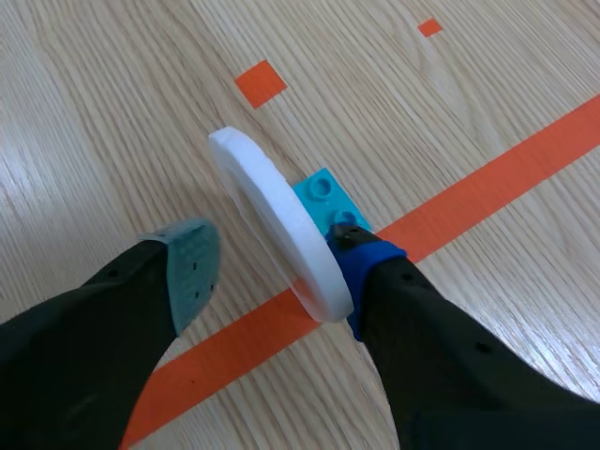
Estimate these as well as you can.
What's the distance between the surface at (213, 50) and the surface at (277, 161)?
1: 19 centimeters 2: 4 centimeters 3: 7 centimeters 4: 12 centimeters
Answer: 3
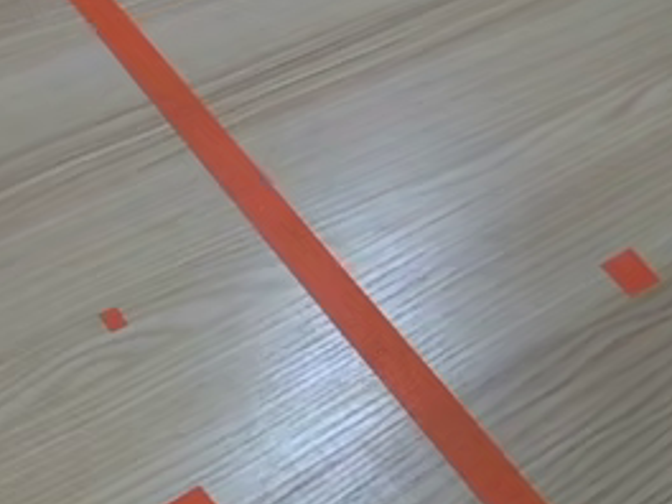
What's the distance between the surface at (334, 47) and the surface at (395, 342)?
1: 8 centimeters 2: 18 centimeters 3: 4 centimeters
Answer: 2
